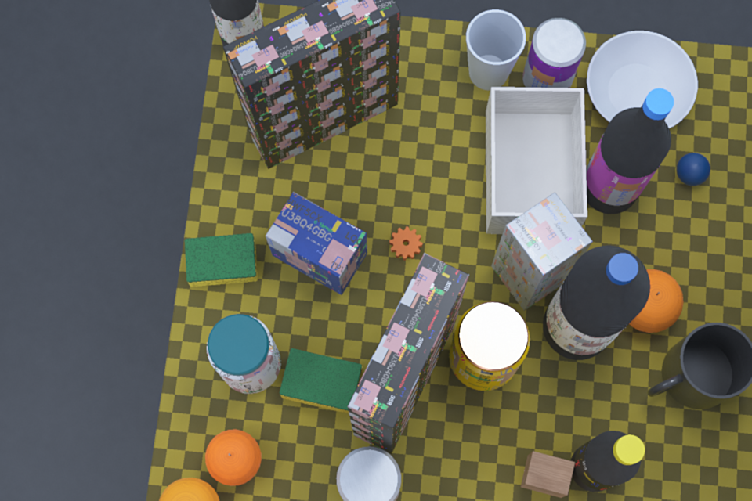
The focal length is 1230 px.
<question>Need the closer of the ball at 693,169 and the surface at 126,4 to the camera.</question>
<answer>ball at 693,169</answer>
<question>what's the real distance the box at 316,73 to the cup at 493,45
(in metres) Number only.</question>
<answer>0.32</answer>
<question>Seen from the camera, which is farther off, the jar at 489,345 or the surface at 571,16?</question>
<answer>surface at 571,16</answer>
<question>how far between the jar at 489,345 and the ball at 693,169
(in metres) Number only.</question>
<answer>0.38</answer>
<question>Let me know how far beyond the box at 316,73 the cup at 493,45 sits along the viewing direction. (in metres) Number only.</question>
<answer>0.22</answer>
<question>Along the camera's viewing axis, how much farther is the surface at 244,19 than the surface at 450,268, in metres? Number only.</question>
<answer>0.26</answer>
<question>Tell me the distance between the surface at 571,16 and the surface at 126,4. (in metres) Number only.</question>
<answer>0.84</answer>
